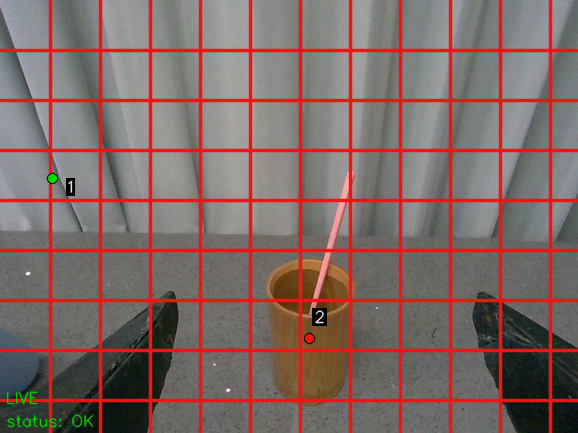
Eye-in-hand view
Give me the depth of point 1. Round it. approx. 23in
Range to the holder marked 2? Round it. approx. 13in
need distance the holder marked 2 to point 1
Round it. approx. 21in
